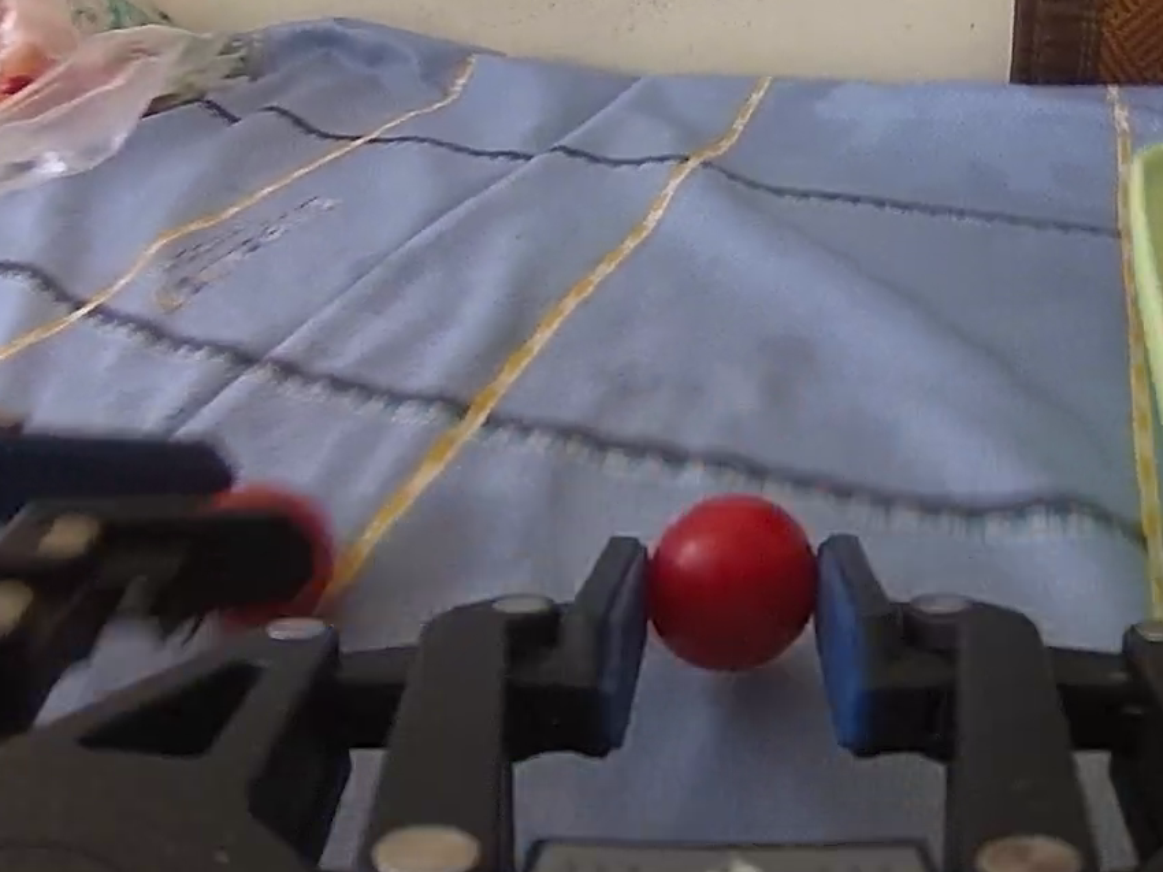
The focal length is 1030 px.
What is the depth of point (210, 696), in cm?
7.6
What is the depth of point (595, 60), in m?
0.49
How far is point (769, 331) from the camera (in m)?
0.27
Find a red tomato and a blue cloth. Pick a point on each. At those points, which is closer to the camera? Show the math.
Red tomato: pixel (731, 582), depth ~ 13.2 cm
Blue cloth: pixel (751, 319), depth ~ 27.5 cm
Compare the depths: 13.2 < 27.5
Answer: red tomato
